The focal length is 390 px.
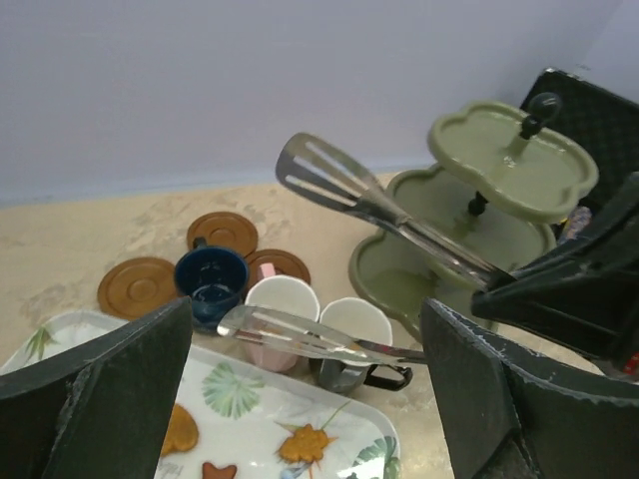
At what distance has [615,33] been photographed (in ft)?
2.519

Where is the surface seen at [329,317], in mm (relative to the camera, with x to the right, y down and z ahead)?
(5, 84, 435)

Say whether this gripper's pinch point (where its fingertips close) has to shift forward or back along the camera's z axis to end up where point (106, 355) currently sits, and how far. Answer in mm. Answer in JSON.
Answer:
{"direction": "back", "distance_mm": 58}

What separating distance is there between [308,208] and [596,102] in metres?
0.570

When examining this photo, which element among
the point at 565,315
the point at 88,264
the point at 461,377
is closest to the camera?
the point at 461,377

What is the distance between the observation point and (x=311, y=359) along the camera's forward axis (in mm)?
486

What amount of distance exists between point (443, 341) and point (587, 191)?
16.46 inches

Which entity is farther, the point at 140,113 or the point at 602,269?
the point at 140,113

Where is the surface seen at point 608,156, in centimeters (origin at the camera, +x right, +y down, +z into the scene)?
(54.8, -16.8, 74.6)

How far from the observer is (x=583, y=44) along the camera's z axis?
79.5 centimetres

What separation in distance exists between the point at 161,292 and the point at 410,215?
0.409m

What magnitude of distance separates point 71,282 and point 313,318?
34.0cm

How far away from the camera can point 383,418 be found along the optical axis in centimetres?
46.0

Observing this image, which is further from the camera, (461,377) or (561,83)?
(561,83)

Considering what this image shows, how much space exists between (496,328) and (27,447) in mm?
610

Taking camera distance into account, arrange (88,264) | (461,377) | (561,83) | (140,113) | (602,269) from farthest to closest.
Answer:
(561,83)
(140,113)
(88,264)
(602,269)
(461,377)

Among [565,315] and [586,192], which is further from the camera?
[586,192]

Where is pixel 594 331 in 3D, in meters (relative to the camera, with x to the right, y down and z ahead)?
(0.157, 0.052, 0.224)

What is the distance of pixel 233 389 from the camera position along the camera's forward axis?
460 mm

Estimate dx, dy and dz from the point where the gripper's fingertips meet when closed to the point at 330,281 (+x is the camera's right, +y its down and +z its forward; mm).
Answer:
(16, 36, 453)

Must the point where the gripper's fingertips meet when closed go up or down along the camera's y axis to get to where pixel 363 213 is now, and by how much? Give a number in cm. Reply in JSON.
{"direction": "up", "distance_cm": 4.2}

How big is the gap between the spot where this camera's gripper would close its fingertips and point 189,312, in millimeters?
43

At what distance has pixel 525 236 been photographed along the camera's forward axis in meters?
0.546

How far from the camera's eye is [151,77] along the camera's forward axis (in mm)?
554

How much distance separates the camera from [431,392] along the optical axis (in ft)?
1.682

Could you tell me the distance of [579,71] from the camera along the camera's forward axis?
83.9cm
